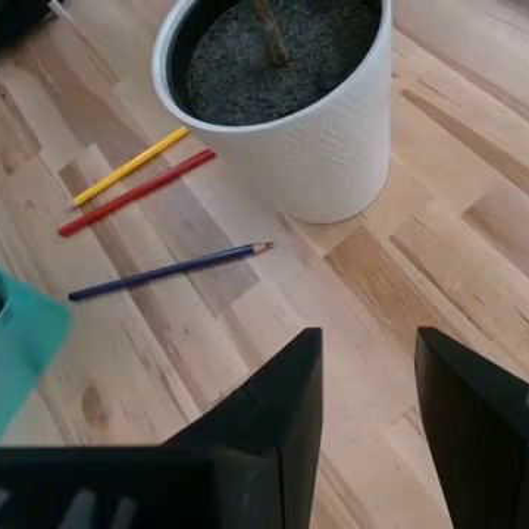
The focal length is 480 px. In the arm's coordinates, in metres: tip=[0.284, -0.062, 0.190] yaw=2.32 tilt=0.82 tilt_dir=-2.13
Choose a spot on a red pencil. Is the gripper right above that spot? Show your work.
Red pencil: at (171, 171)
Going straight down, the gripper lands at: (437, 429)
Error right in the picture ≈ -0.204 m
Error up in the picture ≈ 0.213 m
Picture right, in the arm's axes = (cos(yaw), sin(yaw)) = (cos(2.32), sin(2.32)) = (-0.681, 0.732)
Picture up, in the arm's axes = (-sin(yaw), cos(yaw)) = (-0.732, -0.681)
Move = error right × picture right + error up × picture up = -0.204 × (-0.681, 0.732) + 0.213 × (-0.732, -0.681) = (-0.017, -0.294) m
New position = tip + move = (0.284, -0.062) + (-0.017, -0.294) = (0.267, -0.356) m
Length of the move = √((-0.017)² + (-0.294)²) = 0.294 m
Lined up (within 0.02 m)? 0.294 ≥ 0.02, so no
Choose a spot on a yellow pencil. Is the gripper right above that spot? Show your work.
Yellow pencil: at (93, 193)
Going straight down, the gripper lands at: (437, 429)
Error right in the picture ≈ -0.280 m
Error up in the picture ≈ 0.204 m
Picture right, in the arm's axes = (cos(yaw), sin(yaw)) = (cos(2.32), sin(2.32)) = (-0.681, 0.732)
Picture up, in the arm's axes = (-sin(yaw), cos(yaw)) = (-0.732, -0.681)
Move = error right × picture right + error up × picture up = -0.280 × (-0.681, 0.732) + 0.204 × (-0.732, -0.681) = (0.041, -0.344) m
New position = tip + move = (0.284, -0.062) + (0.041, -0.344) = (0.325, -0.406) m
Length of the move = √(0.041² + (-0.344)²) = 0.346 m
Lined up (within 0.02 m)? 0.346 ≥ 0.02, so no
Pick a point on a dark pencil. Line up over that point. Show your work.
Dark pencil: at (247, 250)
Going straight down, the gripper lands at: (437, 429)
Error right in the picture ≈ -0.129 m
Error up in the picture ≈ 0.131 m
Picture right, in the arm's axes = (cos(yaw), sin(yaw)) = (cos(2.32), sin(2.32)) = (-0.681, 0.732)
Picture up, in the arm's axes = (-sin(yaw), cos(yaw)) = (-0.732, -0.681)
Move = error right × picture right + error up × picture up = -0.129 × (-0.681, 0.732) + 0.131 × (-0.732, -0.681) = (-0.008, -0.184) m
New position = tip + move = (0.284, -0.062) + (-0.008, -0.184) = (0.276, -0.246) m
Length of the move = √((-0.008)² + (-0.184)²) = 0.184 m
Lined up before moving (within 0.02 m)? 0.184 ≥ 0.02, so no
